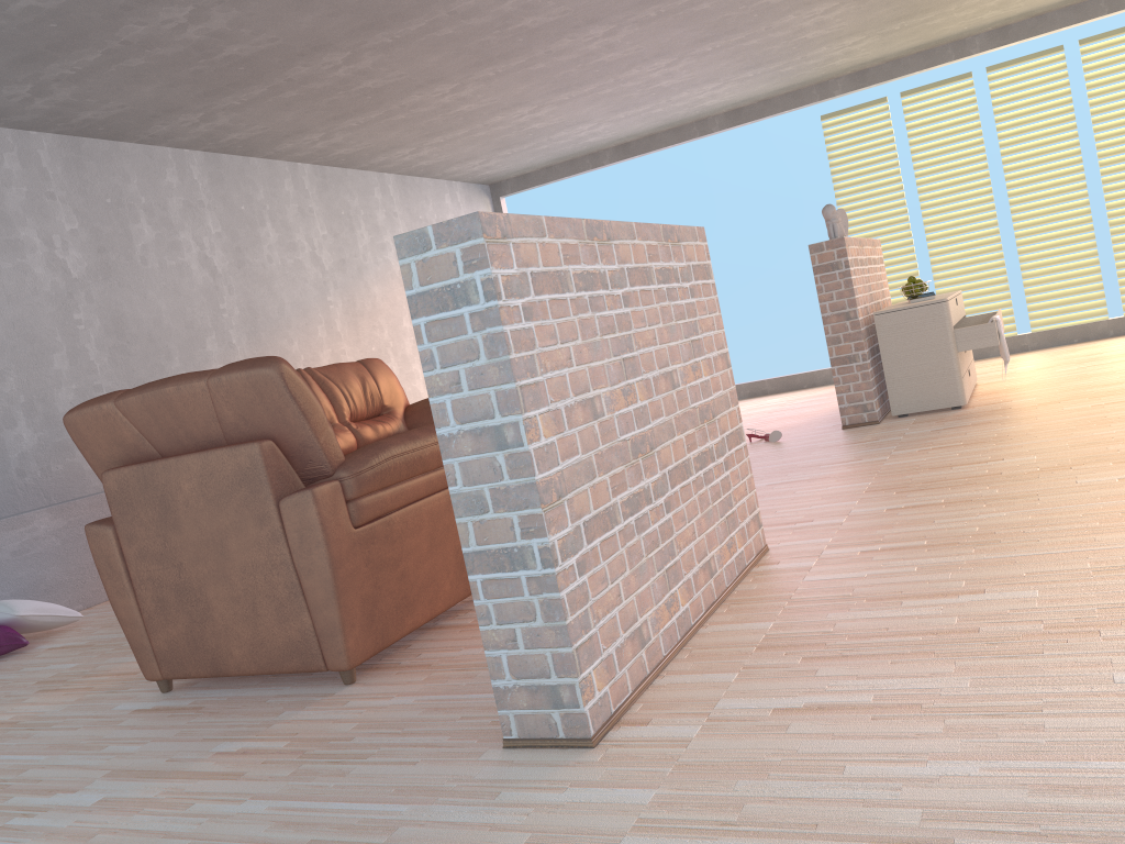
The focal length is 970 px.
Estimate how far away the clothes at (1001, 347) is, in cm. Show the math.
Opposite edges: (999, 311), (1004, 375)
Actual size ≈ 35.7 cm
Apparent size = √((1004 − 999)² + (375 − 311)²) = 64 px
Distance = focal length × actual size / apparent size = 970 × 35.7 / 64 = 541.1 cm
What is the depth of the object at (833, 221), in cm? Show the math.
Opposite edges: (828, 203), (837, 238)
Actual size ≈ 20.9 cm
Apparent size = √((837 − 828)² + (238 − 203)²) = 36 px
Distance = focal length × actual size / apparent size = 970 × 20.9 / 36 = 563.1 cm
